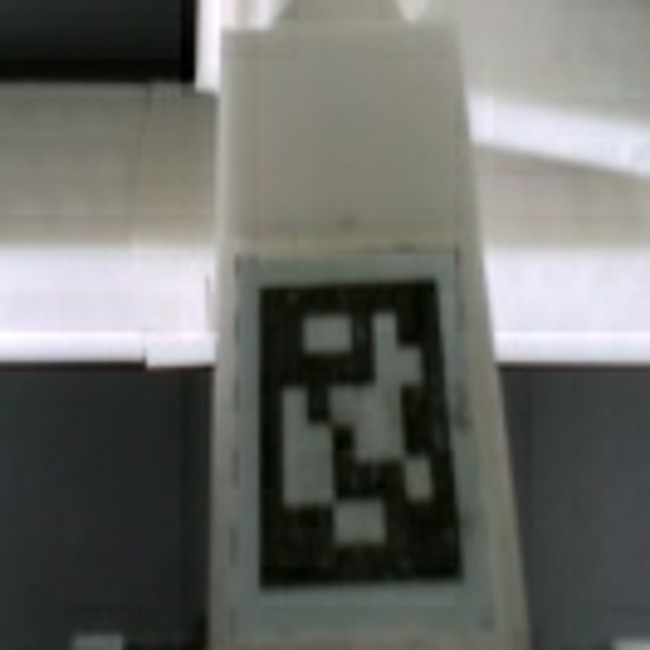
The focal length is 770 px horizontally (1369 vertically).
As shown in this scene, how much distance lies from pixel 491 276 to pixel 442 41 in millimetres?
70

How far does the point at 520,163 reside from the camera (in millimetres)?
159

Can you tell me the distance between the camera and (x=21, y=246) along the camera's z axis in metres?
0.155

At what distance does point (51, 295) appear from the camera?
15.9cm

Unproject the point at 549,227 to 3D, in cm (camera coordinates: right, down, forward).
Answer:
(4.4, -1.1, 15.3)

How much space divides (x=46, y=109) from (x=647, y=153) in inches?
4.90

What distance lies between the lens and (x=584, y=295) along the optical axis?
0.508ft

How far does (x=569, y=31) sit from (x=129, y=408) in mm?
136

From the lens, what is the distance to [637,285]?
154 millimetres

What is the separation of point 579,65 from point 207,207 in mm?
76

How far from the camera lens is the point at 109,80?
0.174 meters

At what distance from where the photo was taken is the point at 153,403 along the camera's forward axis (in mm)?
224

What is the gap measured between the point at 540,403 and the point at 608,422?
21 millimetres

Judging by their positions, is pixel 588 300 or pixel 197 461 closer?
pixel 588 300

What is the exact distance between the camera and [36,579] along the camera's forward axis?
263 mm

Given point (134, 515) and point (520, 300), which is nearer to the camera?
point (520, 300)

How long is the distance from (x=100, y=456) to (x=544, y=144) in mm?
149

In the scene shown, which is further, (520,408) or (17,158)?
(520,408)

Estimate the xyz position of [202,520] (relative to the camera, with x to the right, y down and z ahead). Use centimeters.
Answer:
(-4.0, 3.6, 25.0)

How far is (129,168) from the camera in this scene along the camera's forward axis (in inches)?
6.48

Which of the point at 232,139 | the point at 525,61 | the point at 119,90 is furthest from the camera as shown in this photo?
the point at 119,90

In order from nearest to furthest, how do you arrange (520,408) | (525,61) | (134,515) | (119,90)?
(525,61)
(119,90)
(520,408)
(134,515)

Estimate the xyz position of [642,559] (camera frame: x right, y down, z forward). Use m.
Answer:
(0.104, 0.043, 0.259)
